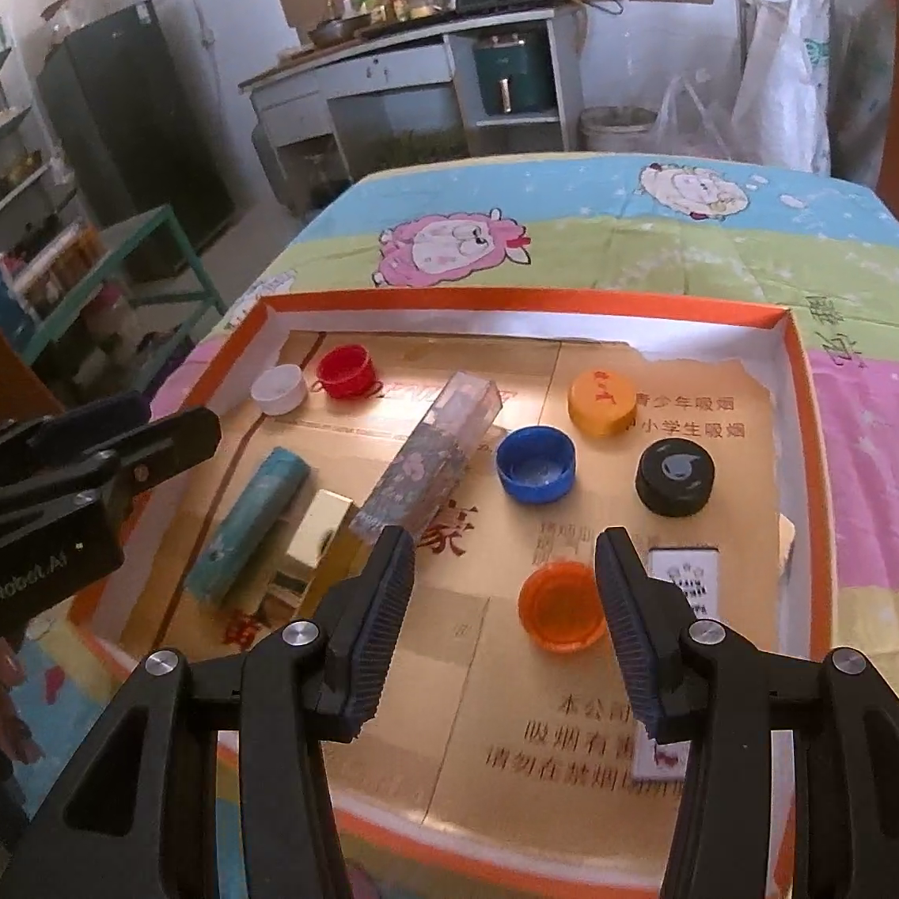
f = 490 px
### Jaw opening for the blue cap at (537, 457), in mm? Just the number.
30

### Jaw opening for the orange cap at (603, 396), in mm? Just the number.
28

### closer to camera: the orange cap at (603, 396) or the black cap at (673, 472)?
black cap

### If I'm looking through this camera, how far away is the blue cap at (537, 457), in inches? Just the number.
7.6

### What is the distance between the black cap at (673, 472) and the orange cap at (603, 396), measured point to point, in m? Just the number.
0.047

